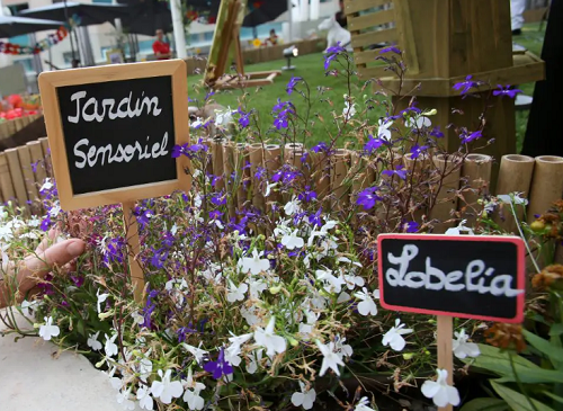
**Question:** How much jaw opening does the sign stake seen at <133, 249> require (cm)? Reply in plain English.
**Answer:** A gripper closing on the sign stake seen at <133, 249> needs an opening of about 1.0 cm.

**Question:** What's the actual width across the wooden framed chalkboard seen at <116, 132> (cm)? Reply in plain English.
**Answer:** The physical width of the wooden framed chalkboard seen at <116, 132> comes out to 12.0 cm.

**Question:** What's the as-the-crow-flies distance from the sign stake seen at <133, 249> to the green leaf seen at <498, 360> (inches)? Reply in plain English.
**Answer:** Straight-line distance, the sign stake seen at <133, 249> to the green leaf seen at <498, 360>: 11.0 in.

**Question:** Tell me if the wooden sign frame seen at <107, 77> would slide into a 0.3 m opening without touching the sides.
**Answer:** yes

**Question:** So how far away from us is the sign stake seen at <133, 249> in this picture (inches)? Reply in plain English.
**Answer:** Along the camera's viewing axis, the sign stake seen at <133, 249> is 22.3 in out.

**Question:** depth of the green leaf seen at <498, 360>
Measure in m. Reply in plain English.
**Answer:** The range from the camera to the green leaf seen at <498, 360> is 0.499 m.

